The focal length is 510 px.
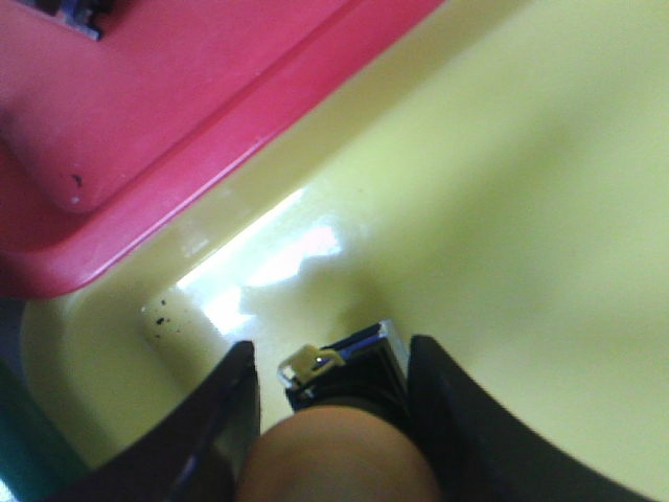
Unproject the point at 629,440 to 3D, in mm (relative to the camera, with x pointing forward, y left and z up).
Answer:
(173, -100, -67)

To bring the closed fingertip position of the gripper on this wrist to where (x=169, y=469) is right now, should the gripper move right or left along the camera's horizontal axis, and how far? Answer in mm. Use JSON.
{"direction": "left", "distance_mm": 24}

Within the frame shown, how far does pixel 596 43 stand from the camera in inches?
6.46

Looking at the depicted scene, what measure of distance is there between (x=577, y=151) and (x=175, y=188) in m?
0.13

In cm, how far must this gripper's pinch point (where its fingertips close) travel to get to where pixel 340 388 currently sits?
1.4

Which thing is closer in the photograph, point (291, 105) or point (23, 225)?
point (291, 105)

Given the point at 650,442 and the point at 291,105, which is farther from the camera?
the point at 650,442

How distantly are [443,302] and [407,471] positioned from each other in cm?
9.4

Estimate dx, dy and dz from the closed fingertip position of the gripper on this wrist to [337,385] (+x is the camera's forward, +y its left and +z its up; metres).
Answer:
(0.017, 0.001, -0.006)

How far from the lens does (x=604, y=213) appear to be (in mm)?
168

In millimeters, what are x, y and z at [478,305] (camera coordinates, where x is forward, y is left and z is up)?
(174, -50, -23)

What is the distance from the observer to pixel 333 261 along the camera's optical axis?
6.96 inches

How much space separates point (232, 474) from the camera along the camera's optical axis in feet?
0.28

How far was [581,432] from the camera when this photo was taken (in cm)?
17.4

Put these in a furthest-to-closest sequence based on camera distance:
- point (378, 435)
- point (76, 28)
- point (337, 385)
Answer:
point (76, 28) → point (337, 385) → point (378, 435)

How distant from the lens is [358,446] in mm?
88

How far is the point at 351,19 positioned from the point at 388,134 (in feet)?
0.14

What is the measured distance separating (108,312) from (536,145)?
0.15m

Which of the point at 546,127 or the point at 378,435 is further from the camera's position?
the point at 546,127

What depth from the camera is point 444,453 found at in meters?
0.09

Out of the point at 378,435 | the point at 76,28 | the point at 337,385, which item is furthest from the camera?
the point at 76,28

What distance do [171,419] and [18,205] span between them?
12.3 cm

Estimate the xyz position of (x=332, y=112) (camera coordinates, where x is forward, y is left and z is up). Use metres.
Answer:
(0.152, -0.001, 0.037)

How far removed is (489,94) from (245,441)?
0.427ft

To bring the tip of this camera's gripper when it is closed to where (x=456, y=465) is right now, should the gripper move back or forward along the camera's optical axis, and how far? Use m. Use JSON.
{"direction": "back", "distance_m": 0.036}

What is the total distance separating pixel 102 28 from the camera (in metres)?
0.17

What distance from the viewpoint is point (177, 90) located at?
17.6 centimetres
